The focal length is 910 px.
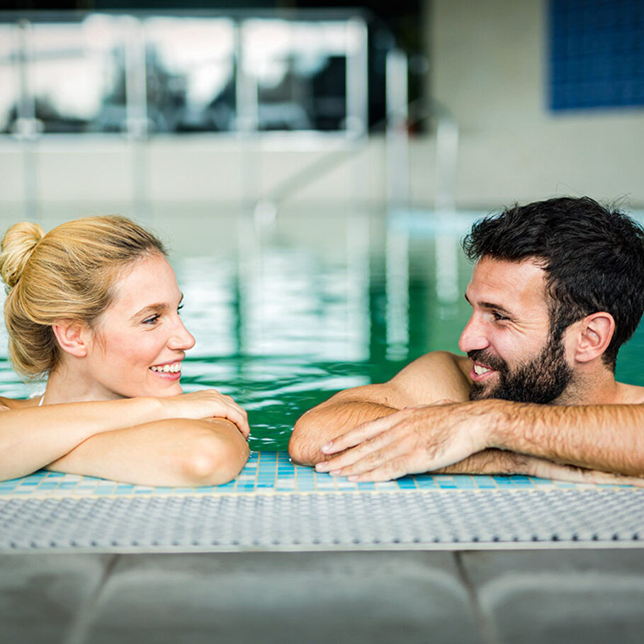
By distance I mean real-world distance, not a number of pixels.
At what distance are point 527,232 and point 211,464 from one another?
3.26 ft

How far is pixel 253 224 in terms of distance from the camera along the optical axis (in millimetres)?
14406

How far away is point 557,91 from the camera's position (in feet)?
43.6

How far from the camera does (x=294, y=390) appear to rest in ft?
12.7

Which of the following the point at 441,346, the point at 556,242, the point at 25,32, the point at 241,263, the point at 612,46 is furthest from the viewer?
the point at 25,32

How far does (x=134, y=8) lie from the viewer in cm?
1806

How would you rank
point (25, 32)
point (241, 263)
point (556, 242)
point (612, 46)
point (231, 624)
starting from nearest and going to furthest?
point (231, 624), point (556, 242), point (241, 263), point (612, 46), point (25, 32)

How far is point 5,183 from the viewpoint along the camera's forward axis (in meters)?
17.7

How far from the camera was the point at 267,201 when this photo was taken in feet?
51.2

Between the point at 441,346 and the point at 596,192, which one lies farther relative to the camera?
the point at 596,192

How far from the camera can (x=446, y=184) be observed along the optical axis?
47.9 feet

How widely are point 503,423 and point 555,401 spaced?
39 centimetres

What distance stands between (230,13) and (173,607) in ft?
57.5

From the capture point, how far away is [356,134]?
1847 centimetres

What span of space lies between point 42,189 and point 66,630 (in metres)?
17.5

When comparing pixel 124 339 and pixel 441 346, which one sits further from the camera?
pixel 441 346

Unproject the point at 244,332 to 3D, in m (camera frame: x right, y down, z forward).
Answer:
(-0.45, 0.06, 5.29)

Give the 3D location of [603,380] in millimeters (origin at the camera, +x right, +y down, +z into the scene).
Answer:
(764, 160, 2461)

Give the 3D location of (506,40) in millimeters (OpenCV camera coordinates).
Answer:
(2863, -4383, 14086)

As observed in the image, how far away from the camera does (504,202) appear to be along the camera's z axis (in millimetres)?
13852

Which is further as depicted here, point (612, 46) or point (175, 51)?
point (175, 51)

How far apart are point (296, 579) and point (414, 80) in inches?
654

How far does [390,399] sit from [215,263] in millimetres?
6305
